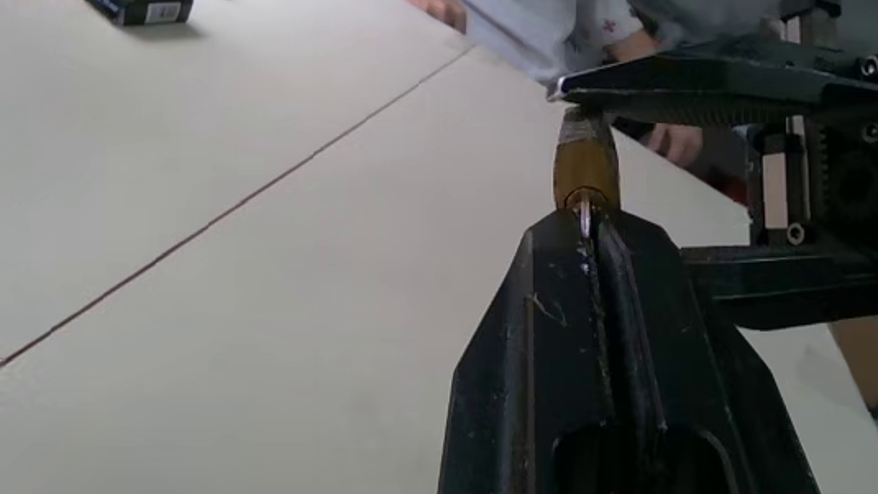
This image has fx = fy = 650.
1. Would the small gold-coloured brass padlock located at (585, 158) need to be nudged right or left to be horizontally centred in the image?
Left
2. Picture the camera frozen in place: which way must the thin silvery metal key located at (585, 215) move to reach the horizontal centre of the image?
Left
